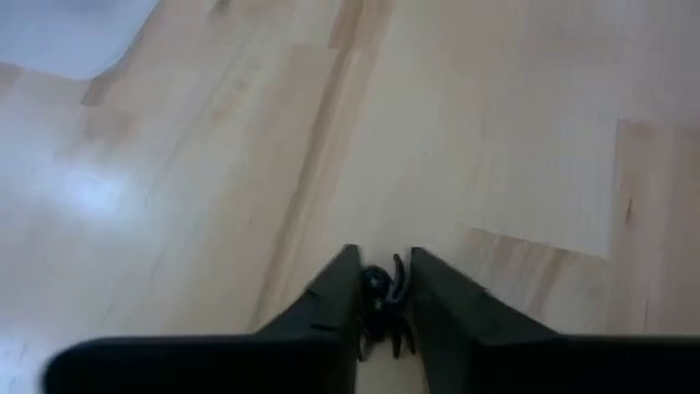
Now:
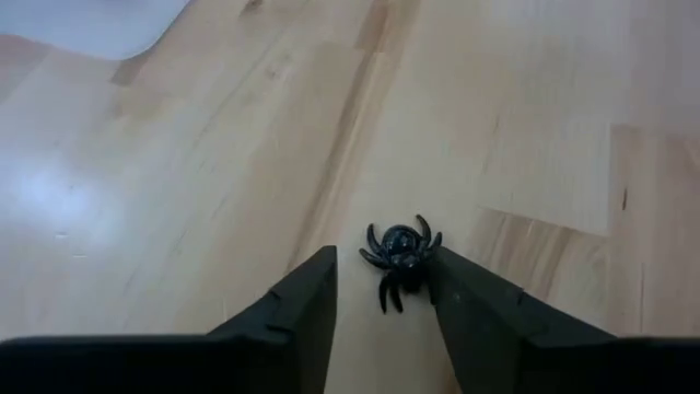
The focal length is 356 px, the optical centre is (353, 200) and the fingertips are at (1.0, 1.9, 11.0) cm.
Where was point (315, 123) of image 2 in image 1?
[286, 138]
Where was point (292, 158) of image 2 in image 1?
[263, 178]
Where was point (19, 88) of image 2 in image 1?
out of view
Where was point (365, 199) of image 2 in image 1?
[341, 223]
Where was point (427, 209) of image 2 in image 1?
[407, 232]
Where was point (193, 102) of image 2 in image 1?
[163, 121]
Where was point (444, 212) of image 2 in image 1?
[427, 233]
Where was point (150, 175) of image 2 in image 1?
[122, 203]
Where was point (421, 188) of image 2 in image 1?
[398, 210]
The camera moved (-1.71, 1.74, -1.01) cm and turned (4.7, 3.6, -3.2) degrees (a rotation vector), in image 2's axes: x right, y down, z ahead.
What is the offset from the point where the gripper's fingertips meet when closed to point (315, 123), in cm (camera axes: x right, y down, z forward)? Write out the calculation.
Match in image 1: (286, 138)
Lens distortion: small
Without the rotation = (286, 138) rotated by (-4.7, -3.6, 3.2) degrees = (266, 163)
Shift in x = 266 − 315 = -49 px
Pixels from centre = 266 − 353 = -87 px
Depth = (focal length × move right − pixels from centre × move ahead) ÷ shift = (356 × (-1.71) − (-87) × (-1.01)) ÷ (-49) = (-608.76 − 87.87) ÷ (-49) = -696.63 ÷ (-49) = 14.2 cm
Right of the camera = (x − centre x) × depth ÷ focal length = (315 − 353) × 14.2 ÷ 356 = -1.5 cm
Down from the camera = (y − centre y) × depth ÷ focal length = (123 − 200) × 14.2 ÷ 356 = -3.1 cm
Offset = (right, down, depth) − fingertips = (-1.5, -3.1, 14.2) − (1.0, 1.9, 11.0) = (-2.5, -5.0, 3.2) cm
Between the fingers? no
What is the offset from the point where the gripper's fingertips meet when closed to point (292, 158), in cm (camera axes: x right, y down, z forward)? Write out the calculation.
Match in image 1: (263, 178)
Lens distortion: small
Without the rotation = (263, 178) rotated by (-4.7, -3.6, 3.2) degrees = (240, 201)
Shift in x = 240 − 292 = -52 px
Pixels from centre = 240 − 353 = -113 px
Depth = (focal length × move right − pixels from centre × move ahead) ÷ shift = (356 × (-1.71) − (-113) × (-1.01)) ÷ (-52) = (-608.76 − 114.13) ÷ (-52) = -722.89 ÷ (-52) = 13.9 cm
Right of the camera = (x − centre x) × depth ÷ focal length = (292 − 353) × 13.9 ÷ 356 = -2.4 cm
Down from the camera = (y − centre y) × depth ÷ focal length = (158 − 200) × 13.9 ÷ 356 = -1.6 cm
Offset = (right, down, depth) − fingertips = (-2.4, -1.6, 13.9) − (1.0, 1.9, 11.0) = (-3.4, -3.5, 2.9) cm
Between the fingers? no
